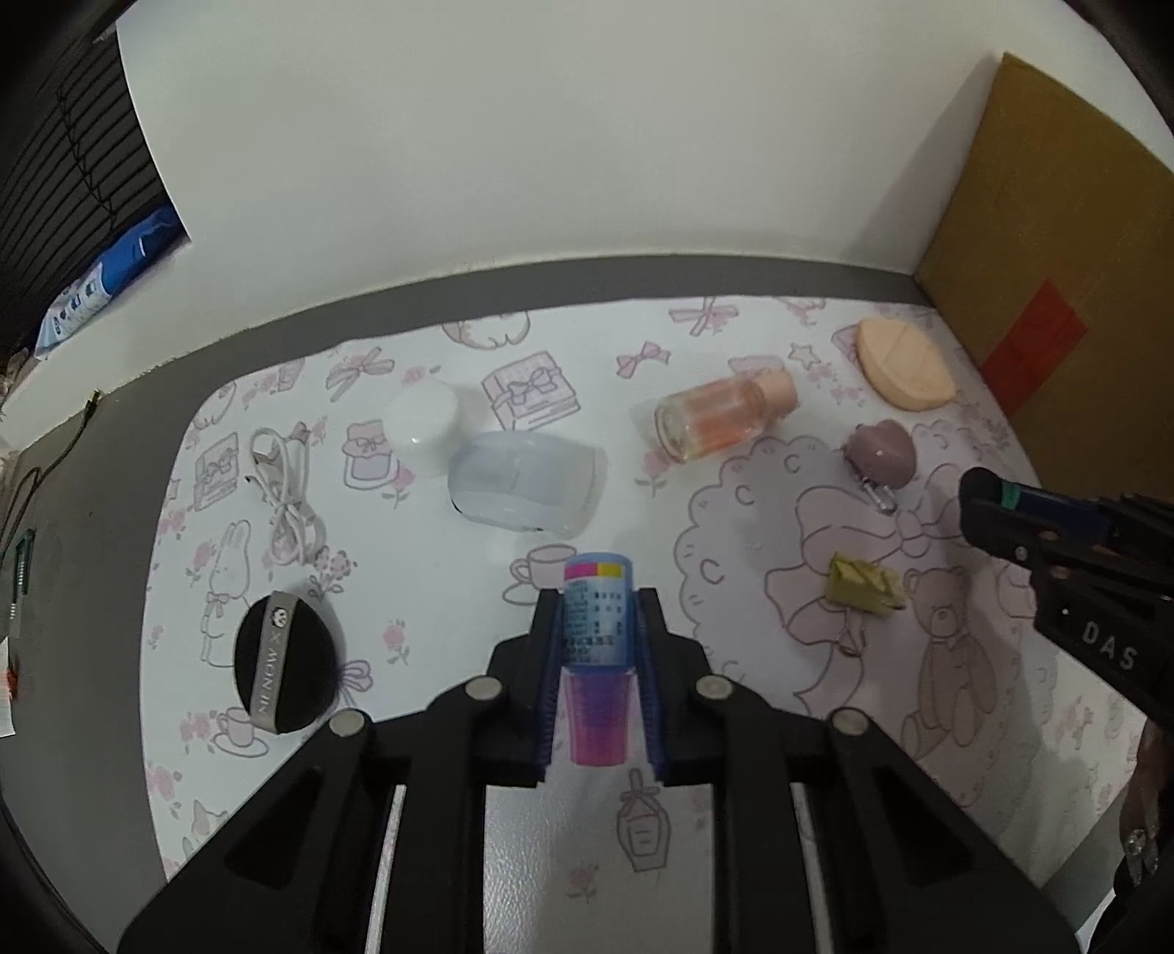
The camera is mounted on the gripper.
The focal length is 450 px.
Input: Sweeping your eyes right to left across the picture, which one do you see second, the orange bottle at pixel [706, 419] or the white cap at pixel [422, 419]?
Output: The white cap.
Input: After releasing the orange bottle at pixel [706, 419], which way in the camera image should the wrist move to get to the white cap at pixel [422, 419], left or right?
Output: Left.
